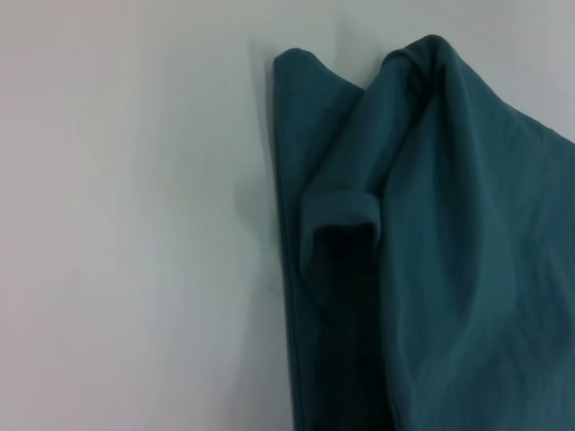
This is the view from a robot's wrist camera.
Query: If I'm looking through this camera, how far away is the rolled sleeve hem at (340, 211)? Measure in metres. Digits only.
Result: 0.216
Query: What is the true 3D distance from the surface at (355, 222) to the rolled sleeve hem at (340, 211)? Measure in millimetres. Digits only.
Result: 7
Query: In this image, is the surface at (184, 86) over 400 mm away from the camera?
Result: No.
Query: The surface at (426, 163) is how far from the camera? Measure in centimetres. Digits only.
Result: 26.0
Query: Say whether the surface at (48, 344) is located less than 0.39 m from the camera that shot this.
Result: Yes.
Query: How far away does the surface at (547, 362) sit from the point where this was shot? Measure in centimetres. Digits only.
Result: 29.5
